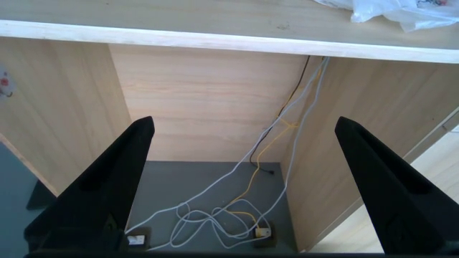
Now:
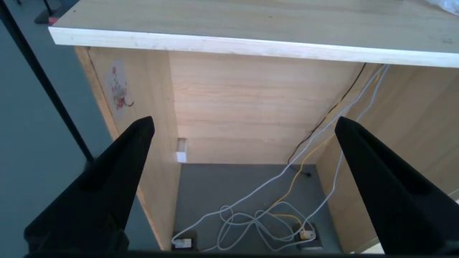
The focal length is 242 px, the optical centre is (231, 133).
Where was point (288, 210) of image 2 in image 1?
[247, 207]
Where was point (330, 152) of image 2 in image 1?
[289, 149]
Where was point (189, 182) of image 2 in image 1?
[150, 178]
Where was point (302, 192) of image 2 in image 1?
[263, 190]
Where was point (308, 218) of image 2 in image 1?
[263, 216]
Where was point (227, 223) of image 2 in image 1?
[182, 220]
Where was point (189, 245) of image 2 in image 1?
[142, 242]
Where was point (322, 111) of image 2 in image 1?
[275, 108]
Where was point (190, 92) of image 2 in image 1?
[138, 87]
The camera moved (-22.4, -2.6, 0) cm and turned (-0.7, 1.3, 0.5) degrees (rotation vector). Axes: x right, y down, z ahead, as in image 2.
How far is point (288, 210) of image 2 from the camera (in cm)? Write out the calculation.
In image 1: (247, 207)
Lens distortion: small
Corrected for the turn = (247, 207) rotated by (0.7, -1.3, -0.5) degrees = (242, 204)
Disparity in x = 242 - 288 = -46 px
Pixels from centre = 242 - 231 = 11 px
Depth = (focal length · move right - pixels from centre · move ahead) / disparity = (242 · (-22.4) - 11 · 0) / (-46) = (-5420.8 - 0) / (-46) = -5420.8 / (-46) = 117.8 cm
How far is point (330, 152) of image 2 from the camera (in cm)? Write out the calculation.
In image 1: (289, 149)
Lens distortion: small
Corrected for the turn = (289, 149) rotated by (0.7, -1.3, -0.5) degrees = (283, 145)
Disparity in x = 283 - 330 = -47 px
Pixels from centre = 283 - 231 = 52 px
Depth = (focal length · move right - pixels from centre · move ahead) / disparity = (242 · (-22.4) - 52 · 0) / (-47) = (-5420.8 - 0) / (-47) = -5420.8 / (-47) = 115.3 cm
